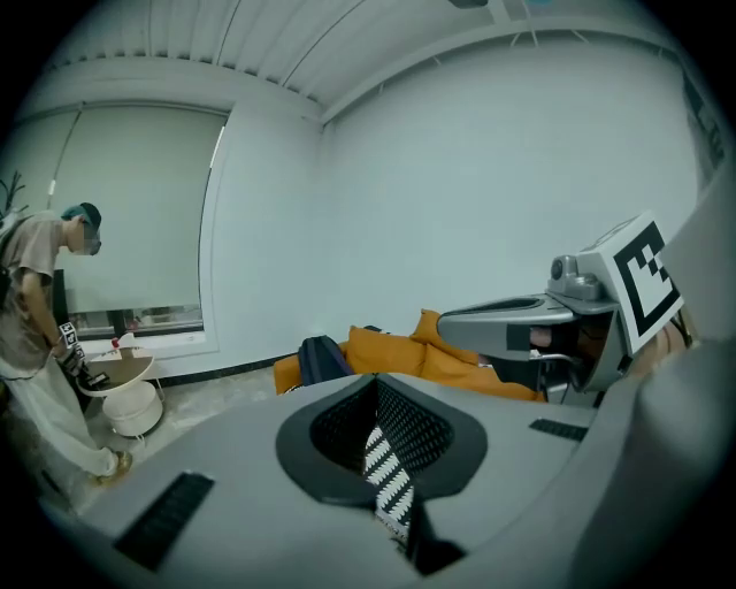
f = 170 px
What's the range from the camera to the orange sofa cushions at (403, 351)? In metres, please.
0.895 metres.
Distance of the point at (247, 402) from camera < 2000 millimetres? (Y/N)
Y.
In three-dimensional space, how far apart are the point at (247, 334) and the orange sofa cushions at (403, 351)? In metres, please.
1.428 metres.
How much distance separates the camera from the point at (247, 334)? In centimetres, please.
140.9 centimetres.
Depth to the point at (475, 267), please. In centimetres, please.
82.3 centimetres.
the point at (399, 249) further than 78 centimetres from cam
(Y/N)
Y.
